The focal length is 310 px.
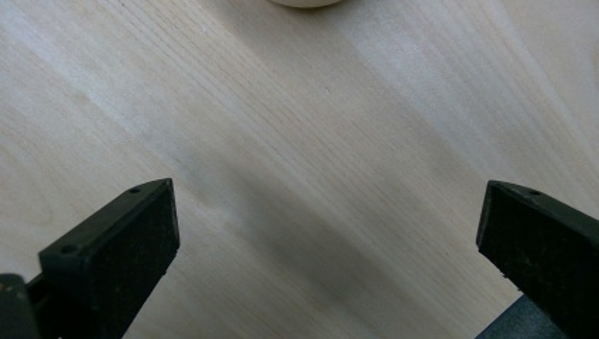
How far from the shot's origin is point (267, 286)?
13.2 cm

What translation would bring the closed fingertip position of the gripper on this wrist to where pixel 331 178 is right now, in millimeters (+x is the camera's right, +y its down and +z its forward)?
(4, -3, 12)

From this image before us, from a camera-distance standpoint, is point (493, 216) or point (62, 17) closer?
point (493, 216)

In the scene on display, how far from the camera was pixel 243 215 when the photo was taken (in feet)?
0.412

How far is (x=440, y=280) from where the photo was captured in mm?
137

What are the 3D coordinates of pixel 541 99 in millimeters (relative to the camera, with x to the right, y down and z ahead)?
(97, -28, 121)

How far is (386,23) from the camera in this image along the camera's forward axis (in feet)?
0.370

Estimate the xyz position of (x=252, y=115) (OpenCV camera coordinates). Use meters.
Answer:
(-0.018, -0.021, 0.117)

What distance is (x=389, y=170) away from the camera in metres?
0.125

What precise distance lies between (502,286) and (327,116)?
0.112m

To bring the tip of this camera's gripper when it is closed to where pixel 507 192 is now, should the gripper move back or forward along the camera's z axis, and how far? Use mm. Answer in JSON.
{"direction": "back", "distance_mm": 35}

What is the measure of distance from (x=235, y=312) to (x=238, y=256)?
27mm

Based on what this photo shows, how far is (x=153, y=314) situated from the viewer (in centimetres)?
13.2

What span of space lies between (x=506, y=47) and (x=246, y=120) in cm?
10.3

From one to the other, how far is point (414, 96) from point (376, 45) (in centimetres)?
2.4

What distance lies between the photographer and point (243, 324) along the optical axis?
0.136m

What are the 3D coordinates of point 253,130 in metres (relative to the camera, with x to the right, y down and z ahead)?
(-0.017, -0.015, 0.118)

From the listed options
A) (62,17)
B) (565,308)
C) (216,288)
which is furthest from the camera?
(216,288)

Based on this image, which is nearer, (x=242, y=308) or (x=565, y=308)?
(x=565, y=308)

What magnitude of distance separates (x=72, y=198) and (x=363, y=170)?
11.6cm

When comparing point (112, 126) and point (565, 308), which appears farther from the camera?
point (112, 126)

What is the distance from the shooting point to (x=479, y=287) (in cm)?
13.9

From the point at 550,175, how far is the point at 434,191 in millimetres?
50

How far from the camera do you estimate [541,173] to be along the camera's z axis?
0.129 meters

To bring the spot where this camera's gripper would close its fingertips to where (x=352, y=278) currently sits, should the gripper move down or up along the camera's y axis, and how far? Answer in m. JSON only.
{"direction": "down", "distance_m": 0.041}

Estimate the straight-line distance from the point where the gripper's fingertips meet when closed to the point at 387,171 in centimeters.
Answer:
3.0

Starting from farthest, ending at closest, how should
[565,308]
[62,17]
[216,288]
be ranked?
[216,288], [62,17], [565,308]
